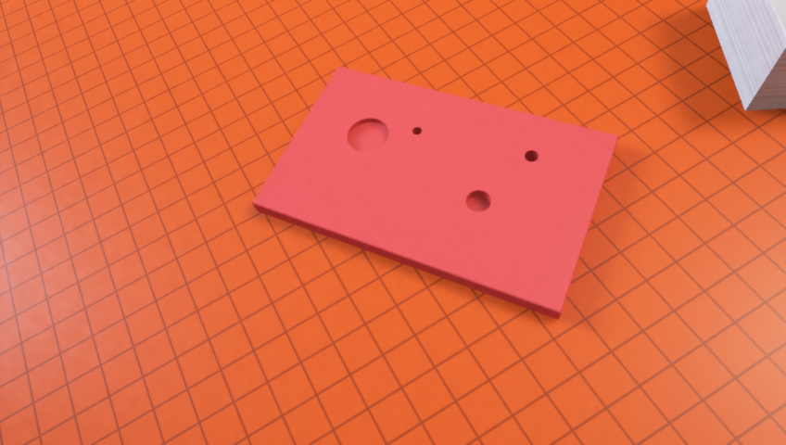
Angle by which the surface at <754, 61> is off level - 90°
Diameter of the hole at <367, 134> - 2.1 centimetres
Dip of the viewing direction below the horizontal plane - 60°
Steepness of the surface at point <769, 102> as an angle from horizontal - 90°
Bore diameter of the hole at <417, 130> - 0.5 centimetres
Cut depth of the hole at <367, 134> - 0.3 centimetres
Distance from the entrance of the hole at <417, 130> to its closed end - 0.4 centimetres
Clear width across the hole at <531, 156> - 0.6 centimetres
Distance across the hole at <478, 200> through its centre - 1.1 centimetres
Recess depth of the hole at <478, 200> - 0.5 centimetres
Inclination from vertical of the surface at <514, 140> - 90°
